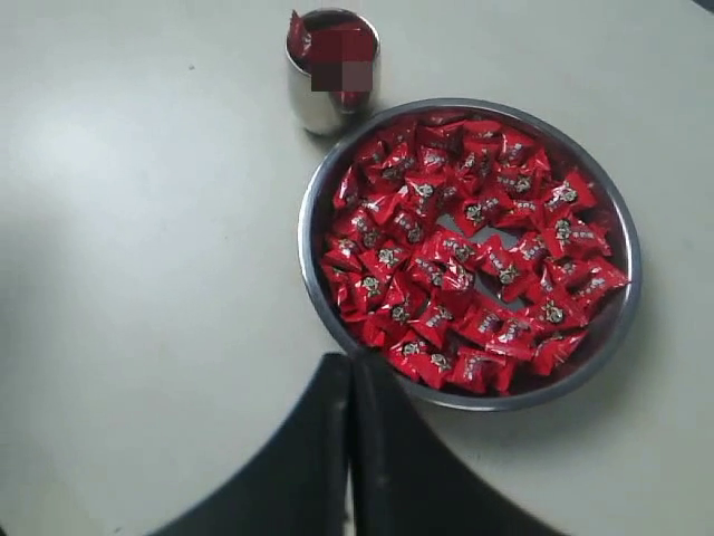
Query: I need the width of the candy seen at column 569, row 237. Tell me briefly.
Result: The candy seen at column 569, row 237 is roughly 3.9 cm across.
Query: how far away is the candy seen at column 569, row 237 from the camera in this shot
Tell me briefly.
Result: Looking through the camera, the candy seen at column 569, row 237 is about 38.9 cm away.
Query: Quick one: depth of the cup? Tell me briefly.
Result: Seen from the camera, the cup lies at a depth of 40.7 cm.
